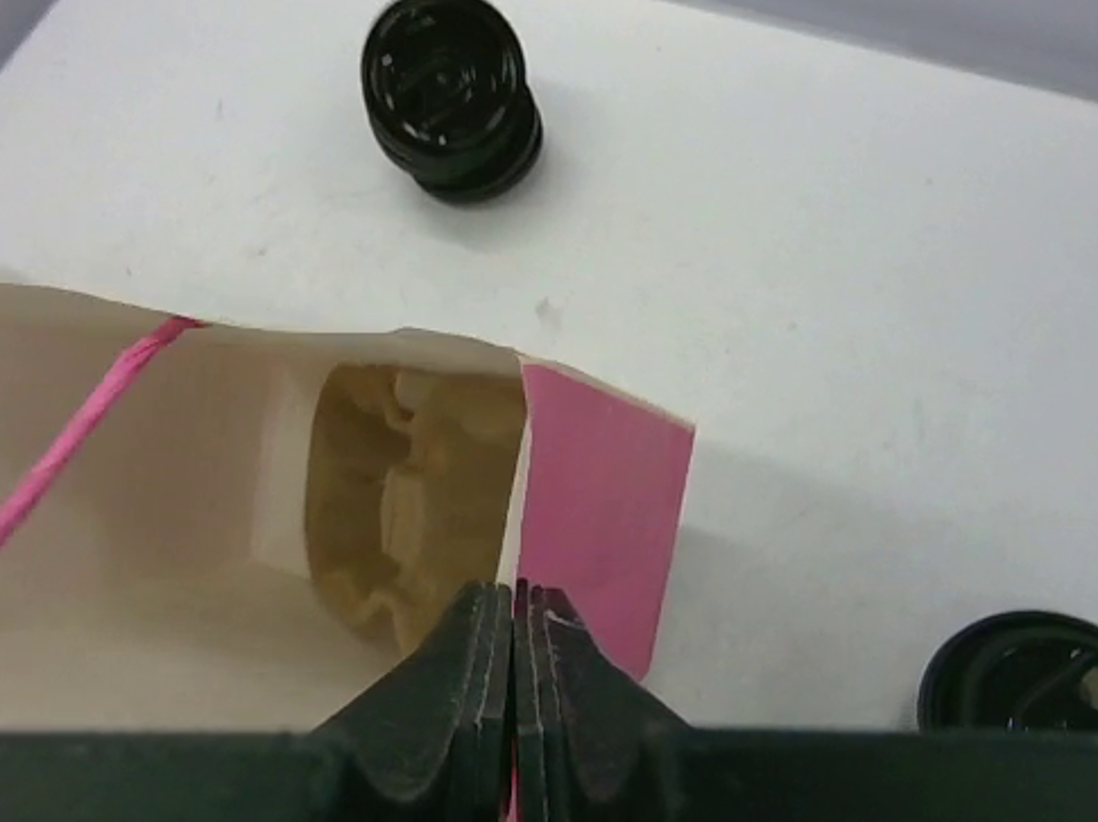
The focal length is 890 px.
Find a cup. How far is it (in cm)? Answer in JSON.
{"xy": [451, 93], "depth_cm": 49.1}
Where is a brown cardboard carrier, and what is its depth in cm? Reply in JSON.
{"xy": [404, 497], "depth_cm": 29.8}
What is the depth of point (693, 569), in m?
0.461
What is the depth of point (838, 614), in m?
0.443
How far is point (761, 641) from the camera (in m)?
0.443
